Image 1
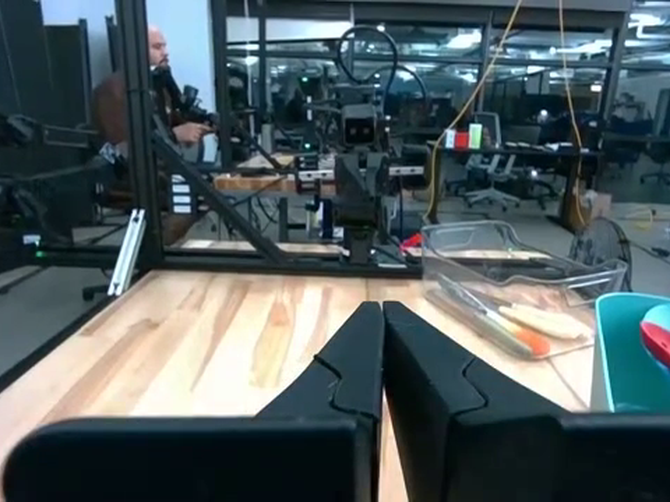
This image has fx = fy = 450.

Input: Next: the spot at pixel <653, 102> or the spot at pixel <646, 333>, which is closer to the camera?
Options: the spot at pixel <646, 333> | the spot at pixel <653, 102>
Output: the spot at pixel <646, 333>
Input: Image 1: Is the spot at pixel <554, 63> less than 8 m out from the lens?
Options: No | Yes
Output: Yes
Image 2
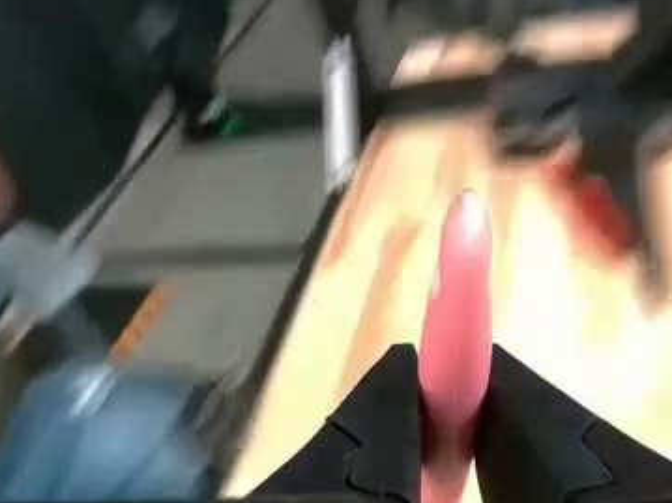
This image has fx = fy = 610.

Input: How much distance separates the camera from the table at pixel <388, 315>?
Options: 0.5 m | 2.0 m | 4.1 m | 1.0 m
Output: 0.5 m
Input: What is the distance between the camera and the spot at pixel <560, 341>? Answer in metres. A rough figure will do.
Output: 0.4 m
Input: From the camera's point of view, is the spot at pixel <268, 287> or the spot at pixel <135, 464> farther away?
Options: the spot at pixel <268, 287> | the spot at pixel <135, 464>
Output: the spot at pixel <268, 287>
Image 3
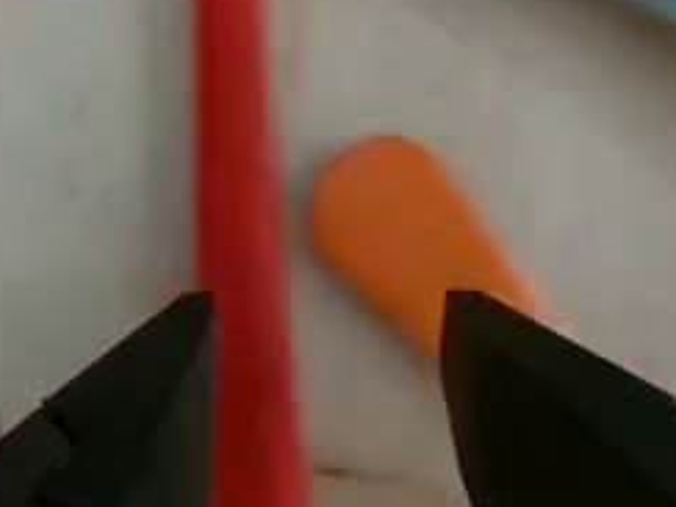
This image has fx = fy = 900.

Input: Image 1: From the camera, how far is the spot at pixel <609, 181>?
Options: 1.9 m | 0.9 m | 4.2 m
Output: 4.2 m
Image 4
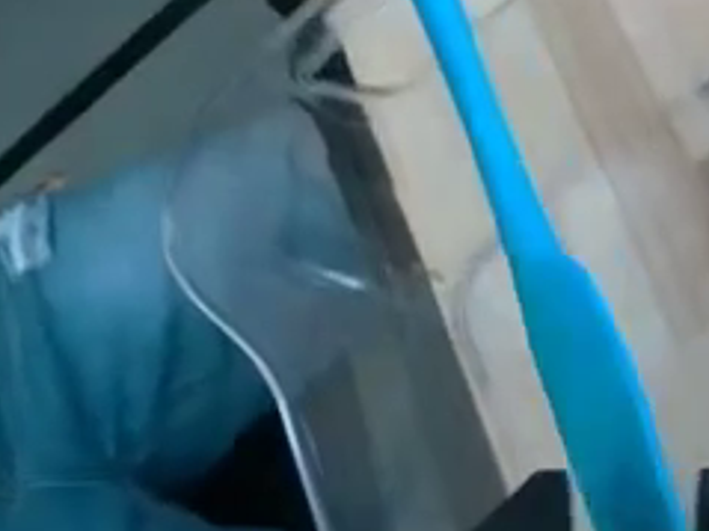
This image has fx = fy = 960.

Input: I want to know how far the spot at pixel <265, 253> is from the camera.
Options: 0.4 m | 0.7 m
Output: 0.4 m
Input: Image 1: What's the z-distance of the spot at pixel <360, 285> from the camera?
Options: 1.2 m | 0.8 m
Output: 0.8 m
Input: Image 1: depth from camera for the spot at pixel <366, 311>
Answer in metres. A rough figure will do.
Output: 0.1 m
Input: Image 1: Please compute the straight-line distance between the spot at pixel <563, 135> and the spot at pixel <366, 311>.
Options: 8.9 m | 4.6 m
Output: 4.6 m
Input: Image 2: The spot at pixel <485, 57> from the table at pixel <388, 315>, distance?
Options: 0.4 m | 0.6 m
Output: 0.4 m
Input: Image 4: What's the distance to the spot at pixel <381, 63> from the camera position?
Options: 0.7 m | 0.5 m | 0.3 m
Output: 0.3 m
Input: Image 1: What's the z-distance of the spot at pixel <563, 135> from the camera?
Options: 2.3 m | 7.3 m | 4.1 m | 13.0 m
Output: 4.1 m
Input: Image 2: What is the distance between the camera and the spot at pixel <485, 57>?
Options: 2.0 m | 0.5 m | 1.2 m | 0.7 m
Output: 0.7 m
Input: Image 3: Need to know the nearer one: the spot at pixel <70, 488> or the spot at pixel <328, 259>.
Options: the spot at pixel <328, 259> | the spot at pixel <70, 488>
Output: the spot at pixel <70, 488>
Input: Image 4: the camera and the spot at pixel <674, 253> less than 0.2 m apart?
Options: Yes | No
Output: No
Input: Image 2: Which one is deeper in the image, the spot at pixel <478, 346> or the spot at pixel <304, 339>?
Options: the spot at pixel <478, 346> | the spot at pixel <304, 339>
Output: the spot at pixel <304, 339>
